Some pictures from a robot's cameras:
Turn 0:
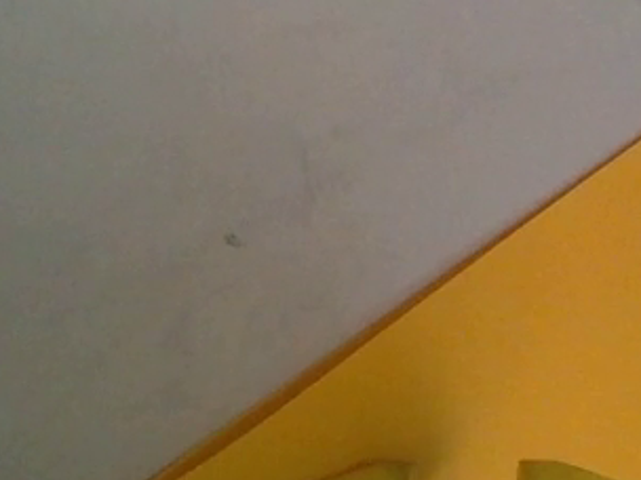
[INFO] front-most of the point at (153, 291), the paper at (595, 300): the point at (153, 291)
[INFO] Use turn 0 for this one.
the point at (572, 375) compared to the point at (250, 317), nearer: the point at (250, 317)
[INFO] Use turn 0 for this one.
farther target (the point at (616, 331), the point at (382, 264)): the point at (616, 331)
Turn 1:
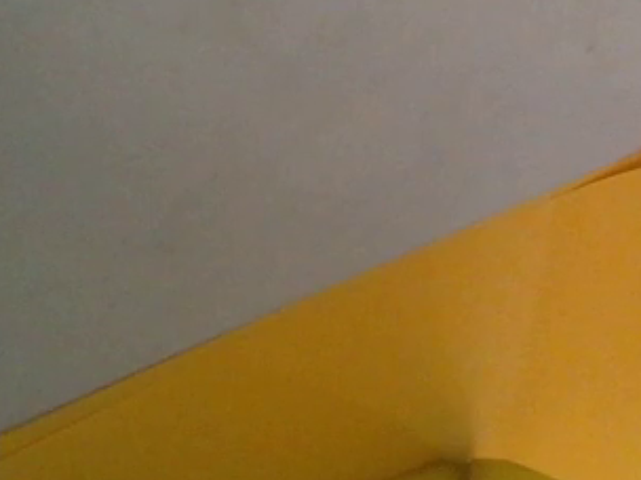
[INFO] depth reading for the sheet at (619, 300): 3.7 inches
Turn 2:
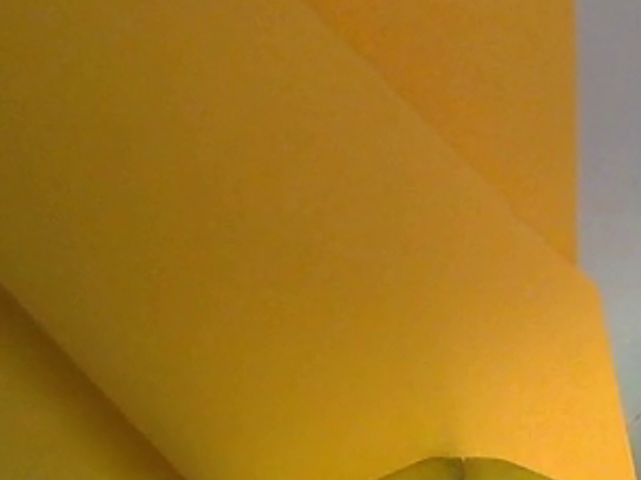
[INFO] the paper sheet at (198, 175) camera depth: 2.6 inches
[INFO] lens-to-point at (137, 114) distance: 2.5 inches
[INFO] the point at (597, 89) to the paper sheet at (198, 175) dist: 2.5 inches
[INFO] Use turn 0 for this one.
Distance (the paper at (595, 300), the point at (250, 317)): 2.2 inches
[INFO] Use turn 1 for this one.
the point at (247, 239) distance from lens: 2.5 inches
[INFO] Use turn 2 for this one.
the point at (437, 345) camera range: 3.3 inches
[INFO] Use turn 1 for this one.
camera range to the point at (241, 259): 2.5 inches
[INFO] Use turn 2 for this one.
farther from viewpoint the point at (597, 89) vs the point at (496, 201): the point at (597, 89)
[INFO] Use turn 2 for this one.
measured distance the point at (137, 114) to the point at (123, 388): 0.8 inches
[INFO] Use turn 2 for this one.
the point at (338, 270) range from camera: 3.0 inches
